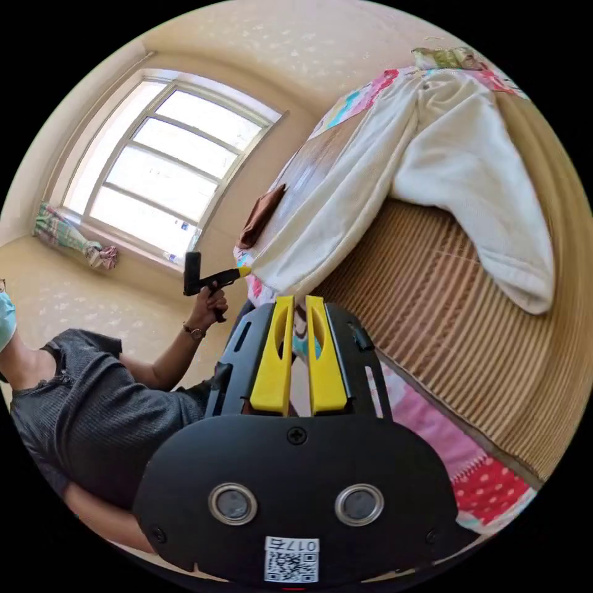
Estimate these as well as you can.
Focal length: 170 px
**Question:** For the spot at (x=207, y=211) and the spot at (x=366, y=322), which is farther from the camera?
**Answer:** the spot at (x=207, y=211)

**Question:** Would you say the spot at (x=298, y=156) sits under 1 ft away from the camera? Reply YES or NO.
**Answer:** NO

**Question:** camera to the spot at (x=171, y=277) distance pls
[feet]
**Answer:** about 5 ft

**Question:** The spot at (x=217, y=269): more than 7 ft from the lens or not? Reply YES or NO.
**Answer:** NO

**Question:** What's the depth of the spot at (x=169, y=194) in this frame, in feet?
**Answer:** about 4 ft

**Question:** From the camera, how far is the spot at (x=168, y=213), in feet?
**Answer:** about 4 ft

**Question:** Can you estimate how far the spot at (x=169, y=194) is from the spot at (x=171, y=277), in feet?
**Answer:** about 3 ft

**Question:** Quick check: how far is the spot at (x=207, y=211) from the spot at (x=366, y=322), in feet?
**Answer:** about 6 ft

